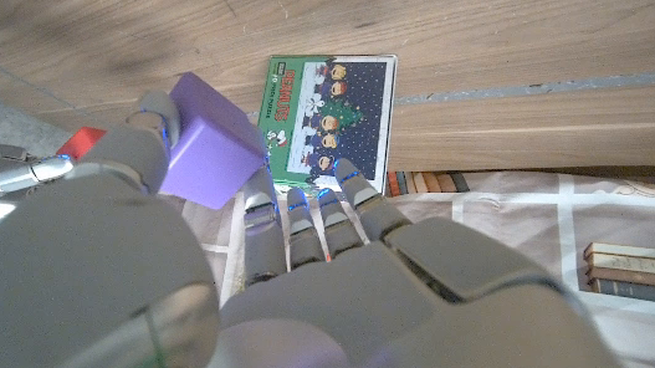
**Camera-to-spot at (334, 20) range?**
That's 0.298 metres.

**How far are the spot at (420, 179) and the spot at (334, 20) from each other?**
About 0.402 metres.

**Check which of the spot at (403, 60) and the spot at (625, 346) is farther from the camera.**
It's the spot at (625, 346).

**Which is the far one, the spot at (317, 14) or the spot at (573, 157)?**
Farther: the spot at (573, 157)

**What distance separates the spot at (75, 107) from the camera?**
Somewhere near 0.568 metres.

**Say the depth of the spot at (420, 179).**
The spot at (420, 179) sits about 0.622 metres away.

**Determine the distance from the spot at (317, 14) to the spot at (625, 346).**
Around 0.592 metres.

